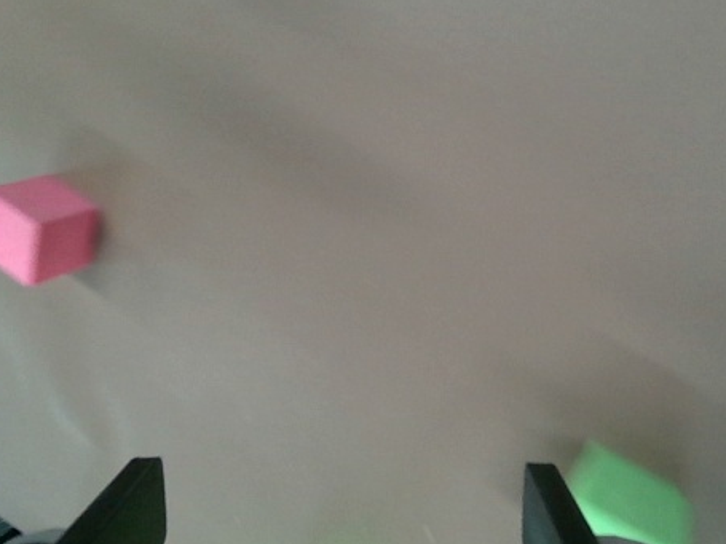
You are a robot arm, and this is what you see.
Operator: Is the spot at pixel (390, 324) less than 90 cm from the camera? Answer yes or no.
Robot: Yes
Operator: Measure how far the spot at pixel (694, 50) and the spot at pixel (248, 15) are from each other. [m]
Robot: 0.273 m
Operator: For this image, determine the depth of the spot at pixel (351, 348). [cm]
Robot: 45.7 cm
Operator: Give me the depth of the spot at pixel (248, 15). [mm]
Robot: 406 mm
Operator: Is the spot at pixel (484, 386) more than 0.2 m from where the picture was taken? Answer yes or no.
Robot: Yes
